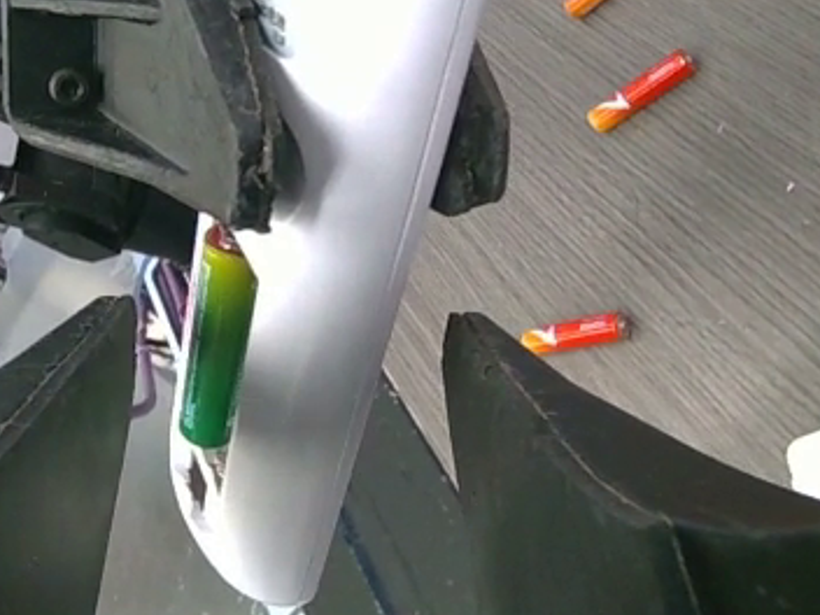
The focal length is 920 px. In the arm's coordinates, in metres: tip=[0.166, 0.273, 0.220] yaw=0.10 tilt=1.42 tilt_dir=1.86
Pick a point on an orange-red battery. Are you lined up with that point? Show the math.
Orange-red battery: pixel (676, 66)
Where the gripper would land if lowered straight down: (287, 321)
Gap right in the image ≈ -0.014 m, ignoring height (the point only appears right of the landing spot because of the viewpoint)
Gap up in the image ≈ 0.144 m
Image right, in the arm's axes = (cos(yaw), sin(yaw)) = (cos(0.10), sin(0.10)) = (0.995, 0.100)
Image up, in the arm's axes = (-sin(yaw), cos(yaw)) = (-0.100, 0.995)
Move = gap right * image right + gap up * image up = -0.014 * (0.995, 0.100) + 0.144 * (-0.100, 0.995) = (-0.028, 0.142) m
Target = tip + move = (0.166, 0.273) + (-0.028, 0.142) = (0.138, 0.415) m
Length of the move = sqrt((-0.028)^2 + 0.142^2) = 0.145 m
Lined up (within 0.02 m)? 0.145 >= 0.02, so no
